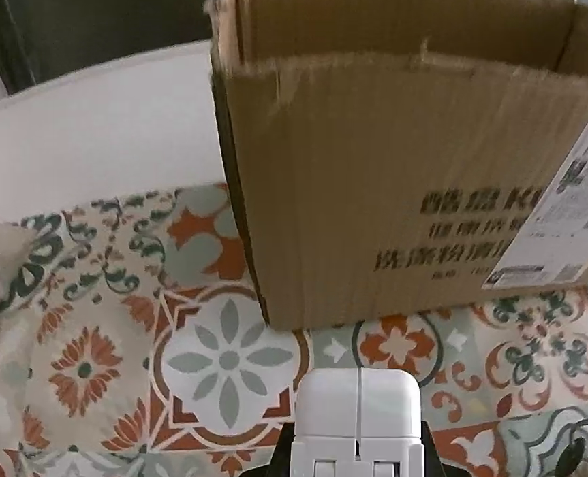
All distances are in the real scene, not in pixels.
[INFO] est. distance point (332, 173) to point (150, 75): 16.2 inches
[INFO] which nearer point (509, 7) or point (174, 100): point (509, 7)
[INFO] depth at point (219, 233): 11.1 inches
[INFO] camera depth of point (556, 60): 9.8 inches
